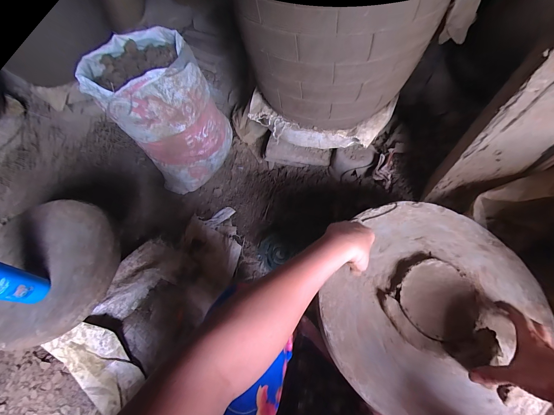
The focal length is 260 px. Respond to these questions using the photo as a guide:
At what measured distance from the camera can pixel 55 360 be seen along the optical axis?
0.615 meters

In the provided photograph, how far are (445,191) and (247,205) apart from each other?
1.823ft

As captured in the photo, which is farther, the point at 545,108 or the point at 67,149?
the point at 67,149

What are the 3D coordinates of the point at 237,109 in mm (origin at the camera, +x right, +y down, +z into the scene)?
(-142, -353, 948)

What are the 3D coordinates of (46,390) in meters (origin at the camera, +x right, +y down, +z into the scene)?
(-0.531, 0.422, 0.603)

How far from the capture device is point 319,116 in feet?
1.997

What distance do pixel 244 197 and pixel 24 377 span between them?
0.693m

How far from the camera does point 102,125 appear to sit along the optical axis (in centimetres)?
100.0

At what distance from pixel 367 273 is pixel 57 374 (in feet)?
2.440

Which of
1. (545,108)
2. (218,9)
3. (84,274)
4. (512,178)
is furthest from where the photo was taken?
(218,9)

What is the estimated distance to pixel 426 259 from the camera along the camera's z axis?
0.446 m

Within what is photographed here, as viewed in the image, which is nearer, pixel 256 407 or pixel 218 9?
pixel 256 407

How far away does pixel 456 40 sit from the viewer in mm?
778

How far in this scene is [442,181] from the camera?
58.6 centimetres

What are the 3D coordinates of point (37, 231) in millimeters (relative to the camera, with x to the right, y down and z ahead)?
(-550, 56, 603)

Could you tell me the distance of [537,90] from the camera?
1.242 ft

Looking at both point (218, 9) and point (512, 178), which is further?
point (218, 9)

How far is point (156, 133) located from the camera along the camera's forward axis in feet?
2.311

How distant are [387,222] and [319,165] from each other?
37.4 cm

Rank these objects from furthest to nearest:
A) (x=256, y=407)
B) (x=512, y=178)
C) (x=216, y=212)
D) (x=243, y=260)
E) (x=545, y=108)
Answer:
(x=216, y=212) → (x=243, y=260) → (x=512, y=178) → (x=545, y=108) → (x=256, y=407)

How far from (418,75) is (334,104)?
573 millimetres

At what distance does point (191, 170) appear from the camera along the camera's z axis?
85.1cm

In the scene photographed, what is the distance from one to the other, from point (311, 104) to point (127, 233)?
2.236 ft
